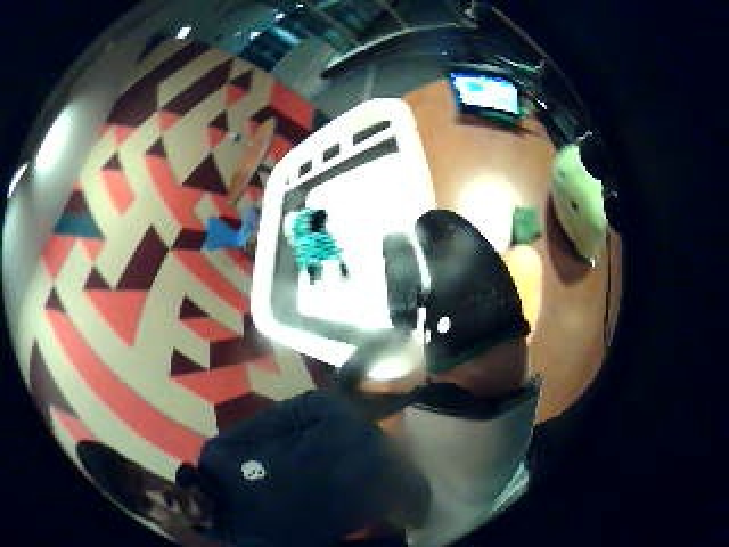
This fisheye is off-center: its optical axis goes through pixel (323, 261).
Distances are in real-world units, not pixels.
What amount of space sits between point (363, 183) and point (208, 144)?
8.063 feet

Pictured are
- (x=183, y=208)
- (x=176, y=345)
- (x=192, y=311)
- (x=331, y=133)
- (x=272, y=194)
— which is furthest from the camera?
(x=183, y=208)

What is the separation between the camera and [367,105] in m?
0.208

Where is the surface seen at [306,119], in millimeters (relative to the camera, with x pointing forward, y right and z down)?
(2214, -259, -2161)

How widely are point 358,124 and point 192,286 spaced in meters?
1.826

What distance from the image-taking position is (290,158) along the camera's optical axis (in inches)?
13.32

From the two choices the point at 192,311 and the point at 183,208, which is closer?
the point at 192,311

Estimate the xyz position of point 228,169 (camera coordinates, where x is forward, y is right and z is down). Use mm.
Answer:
(1970, -1234, -1203)

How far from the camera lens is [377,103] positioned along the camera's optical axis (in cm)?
19.8

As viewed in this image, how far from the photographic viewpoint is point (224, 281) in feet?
5.746

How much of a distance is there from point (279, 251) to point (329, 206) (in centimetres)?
14.5

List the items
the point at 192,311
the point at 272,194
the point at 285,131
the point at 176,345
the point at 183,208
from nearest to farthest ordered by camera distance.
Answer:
the point at 272,194
the point at 176,345
the point at 192,311
the point at 183,208
the point at 285,131

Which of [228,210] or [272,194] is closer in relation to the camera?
[272,194]

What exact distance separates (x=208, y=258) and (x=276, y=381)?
58.25 inches

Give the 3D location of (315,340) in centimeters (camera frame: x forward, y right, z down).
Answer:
(23.3, -1.1, 11.1)

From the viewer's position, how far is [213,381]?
90.2cm

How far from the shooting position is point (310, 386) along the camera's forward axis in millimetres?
1324

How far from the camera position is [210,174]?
1852 mm

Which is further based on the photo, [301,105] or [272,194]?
[301,105]

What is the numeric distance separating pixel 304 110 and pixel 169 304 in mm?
2991

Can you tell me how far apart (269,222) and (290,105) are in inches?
108.50

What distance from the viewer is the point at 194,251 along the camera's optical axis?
1.684m

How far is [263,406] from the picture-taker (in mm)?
944
